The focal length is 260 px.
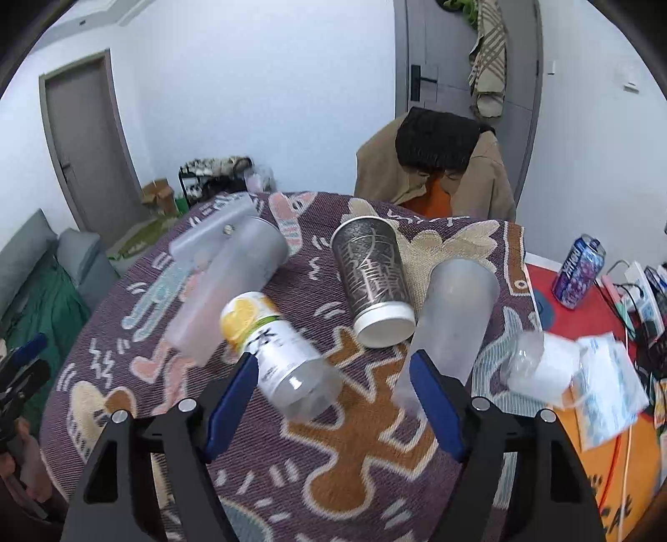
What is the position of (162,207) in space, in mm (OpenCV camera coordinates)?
(-1738, -789, 2094)

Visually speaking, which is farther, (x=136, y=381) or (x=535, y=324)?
(x=535, y=324)

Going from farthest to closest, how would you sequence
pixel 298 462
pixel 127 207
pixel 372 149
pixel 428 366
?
pixel 127 207 → pixel 372 149 → pixel 298 462 → pixel 428 366

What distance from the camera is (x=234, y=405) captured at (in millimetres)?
82

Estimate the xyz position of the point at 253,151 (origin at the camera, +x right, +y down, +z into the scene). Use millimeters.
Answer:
(-597, -998, 1657)

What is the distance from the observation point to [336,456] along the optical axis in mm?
190

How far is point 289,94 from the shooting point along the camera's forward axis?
51.07 inches

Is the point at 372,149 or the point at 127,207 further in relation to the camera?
the point at 127,207

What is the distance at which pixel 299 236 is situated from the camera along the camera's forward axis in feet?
1.40

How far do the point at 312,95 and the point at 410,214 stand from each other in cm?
139.8

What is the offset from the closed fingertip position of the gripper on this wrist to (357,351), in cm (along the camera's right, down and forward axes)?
(2.5, 3.5, 13.9)

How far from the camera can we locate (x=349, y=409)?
222mm

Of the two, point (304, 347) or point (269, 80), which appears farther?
point (269, 80)

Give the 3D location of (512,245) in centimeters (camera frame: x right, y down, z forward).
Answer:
(29.6, -6.5, 34.3)

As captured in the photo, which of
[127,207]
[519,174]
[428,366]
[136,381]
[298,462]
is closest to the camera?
[428,366]

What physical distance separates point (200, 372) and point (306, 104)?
1.66m

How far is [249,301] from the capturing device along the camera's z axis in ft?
0.79

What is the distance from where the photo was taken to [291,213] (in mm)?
446

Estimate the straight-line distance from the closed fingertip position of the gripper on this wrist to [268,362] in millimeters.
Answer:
90

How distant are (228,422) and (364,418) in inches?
6.82

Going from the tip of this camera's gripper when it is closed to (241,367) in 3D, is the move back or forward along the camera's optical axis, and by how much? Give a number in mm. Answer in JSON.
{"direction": "back", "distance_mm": 33}

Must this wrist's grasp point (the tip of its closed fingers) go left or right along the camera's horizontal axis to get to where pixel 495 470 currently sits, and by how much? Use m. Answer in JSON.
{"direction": "right", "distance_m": 0.040}

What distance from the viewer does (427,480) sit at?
0.17m

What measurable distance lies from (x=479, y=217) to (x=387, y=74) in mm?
1111

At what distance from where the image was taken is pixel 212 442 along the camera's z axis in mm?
60

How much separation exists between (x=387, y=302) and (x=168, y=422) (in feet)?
0.67

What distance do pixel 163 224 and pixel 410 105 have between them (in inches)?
92.38
